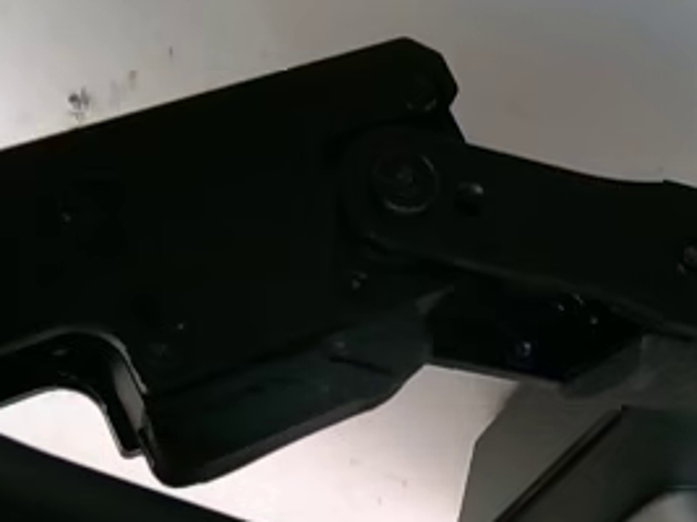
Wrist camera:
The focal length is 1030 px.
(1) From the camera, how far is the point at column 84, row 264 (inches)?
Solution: About 3.1 inches
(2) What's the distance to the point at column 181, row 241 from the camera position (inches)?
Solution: About 3.2 inches
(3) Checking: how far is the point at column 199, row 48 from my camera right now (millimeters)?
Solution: About 178 millimeters
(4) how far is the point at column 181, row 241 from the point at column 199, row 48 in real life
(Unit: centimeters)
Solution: About 10.4 centimeters
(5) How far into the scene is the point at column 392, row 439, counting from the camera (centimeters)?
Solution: About 25.5 centimeters
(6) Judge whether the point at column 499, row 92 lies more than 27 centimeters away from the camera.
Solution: Nope
